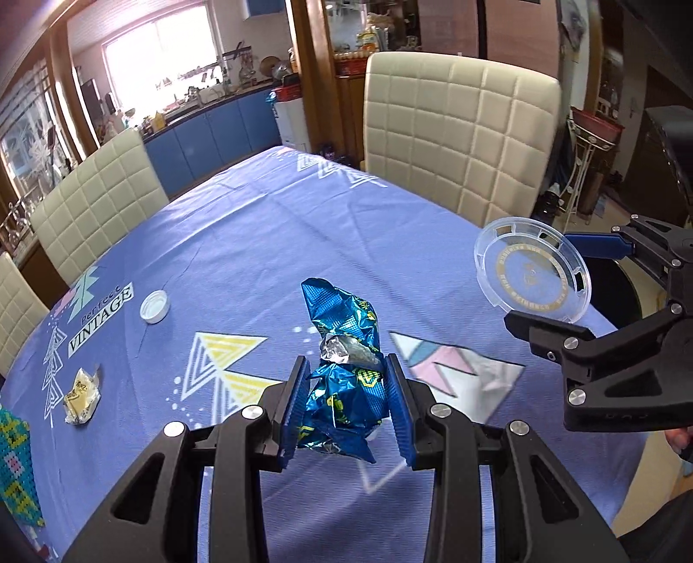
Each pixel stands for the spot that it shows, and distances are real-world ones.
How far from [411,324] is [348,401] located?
13.0 cm

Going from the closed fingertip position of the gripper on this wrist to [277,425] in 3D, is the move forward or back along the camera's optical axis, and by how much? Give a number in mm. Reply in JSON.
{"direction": "back", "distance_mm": 60}

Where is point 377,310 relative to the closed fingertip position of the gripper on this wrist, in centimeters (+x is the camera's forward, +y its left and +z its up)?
(9.4, -2.7, 2.2)

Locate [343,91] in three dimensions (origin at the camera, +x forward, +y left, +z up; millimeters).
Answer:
(1335, 18, 1291)

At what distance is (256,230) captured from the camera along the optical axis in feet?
1.037

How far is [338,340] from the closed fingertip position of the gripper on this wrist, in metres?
0.023

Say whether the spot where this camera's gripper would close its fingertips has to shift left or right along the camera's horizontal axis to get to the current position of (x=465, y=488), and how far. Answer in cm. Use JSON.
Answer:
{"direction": "right", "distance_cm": 2.7}

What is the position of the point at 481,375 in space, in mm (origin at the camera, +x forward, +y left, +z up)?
(175, -101, -60)

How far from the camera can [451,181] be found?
0.451 meters

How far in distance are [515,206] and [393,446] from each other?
0.408 metres

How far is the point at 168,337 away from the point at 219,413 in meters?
0.111

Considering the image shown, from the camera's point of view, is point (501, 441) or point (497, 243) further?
point (497, 243)

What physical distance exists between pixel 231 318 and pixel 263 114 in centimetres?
309.7

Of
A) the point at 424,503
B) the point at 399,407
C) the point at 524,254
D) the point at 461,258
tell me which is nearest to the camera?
the point at 399,407

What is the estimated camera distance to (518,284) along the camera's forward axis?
0.474 feet

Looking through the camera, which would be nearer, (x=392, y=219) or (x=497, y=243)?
(x=497, y=243)

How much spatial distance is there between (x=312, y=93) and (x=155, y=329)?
192.7 centimetres

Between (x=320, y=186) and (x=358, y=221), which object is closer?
(x=358, y=221)

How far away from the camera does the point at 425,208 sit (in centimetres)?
30.8

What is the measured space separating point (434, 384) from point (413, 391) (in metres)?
0.102

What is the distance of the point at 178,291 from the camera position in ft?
0.885

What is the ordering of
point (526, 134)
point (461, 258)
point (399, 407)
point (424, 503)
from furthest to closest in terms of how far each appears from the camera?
1. point (526, 134)
2. point (461, 258)
3. point (424, 503)
4. point (399, 407)

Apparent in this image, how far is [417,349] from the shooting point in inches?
7.75

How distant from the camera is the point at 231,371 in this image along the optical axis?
201 millimetres

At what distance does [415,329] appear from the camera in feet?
0.683

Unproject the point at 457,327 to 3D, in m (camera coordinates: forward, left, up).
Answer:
(0.203, -0.091, -0.027)

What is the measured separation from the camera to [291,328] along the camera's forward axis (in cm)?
22.2
